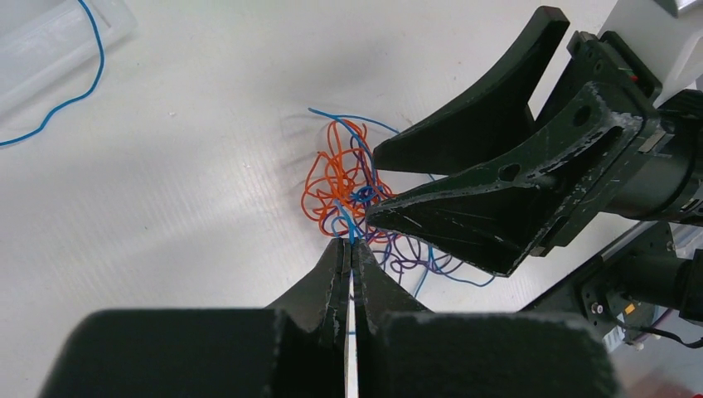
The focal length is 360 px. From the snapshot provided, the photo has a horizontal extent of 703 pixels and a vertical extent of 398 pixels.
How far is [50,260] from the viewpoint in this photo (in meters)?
0.230

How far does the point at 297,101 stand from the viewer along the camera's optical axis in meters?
0.290

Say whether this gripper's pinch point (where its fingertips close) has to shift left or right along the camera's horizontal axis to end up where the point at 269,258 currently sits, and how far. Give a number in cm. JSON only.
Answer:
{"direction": "left", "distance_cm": 6.8}

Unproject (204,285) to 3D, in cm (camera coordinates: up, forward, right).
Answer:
(-6.2, 26.7, -11.4)

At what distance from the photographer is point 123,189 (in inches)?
9.61

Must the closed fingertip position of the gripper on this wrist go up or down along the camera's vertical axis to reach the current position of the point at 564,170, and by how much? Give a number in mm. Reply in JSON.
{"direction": "up", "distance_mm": 31}

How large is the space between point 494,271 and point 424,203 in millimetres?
51

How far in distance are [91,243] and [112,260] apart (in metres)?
0.017

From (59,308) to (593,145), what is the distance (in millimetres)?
311

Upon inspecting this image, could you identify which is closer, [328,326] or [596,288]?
[328,326]

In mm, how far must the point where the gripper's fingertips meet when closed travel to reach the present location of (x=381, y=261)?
181

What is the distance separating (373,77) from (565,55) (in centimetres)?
24.1

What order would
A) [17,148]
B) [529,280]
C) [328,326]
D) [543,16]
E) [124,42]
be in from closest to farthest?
[328,326] → [543,16] → [17,148] → [124,42] → [529,280]

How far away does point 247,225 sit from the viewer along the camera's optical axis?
0.278m

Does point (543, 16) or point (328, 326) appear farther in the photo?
point (543, 16)

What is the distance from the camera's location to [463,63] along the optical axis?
0.354 meters

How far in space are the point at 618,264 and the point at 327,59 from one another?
0.440 meters

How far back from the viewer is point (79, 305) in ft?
0.777

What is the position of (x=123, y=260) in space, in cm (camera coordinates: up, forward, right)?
(-4.0, 24.6, -16.1)

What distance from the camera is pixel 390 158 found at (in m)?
0.225

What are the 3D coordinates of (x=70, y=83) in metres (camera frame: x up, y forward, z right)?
(0.077, 0.230, -0.186)

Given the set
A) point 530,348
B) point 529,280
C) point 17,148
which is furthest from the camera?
point 529,280

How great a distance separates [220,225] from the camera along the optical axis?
0.270 m

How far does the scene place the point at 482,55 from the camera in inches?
14.31

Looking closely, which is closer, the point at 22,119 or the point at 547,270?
the point at 22,119

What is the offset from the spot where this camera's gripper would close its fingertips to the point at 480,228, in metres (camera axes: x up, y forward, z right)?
(0.006, 0.025, 0.062)

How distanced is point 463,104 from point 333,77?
5.60 inches
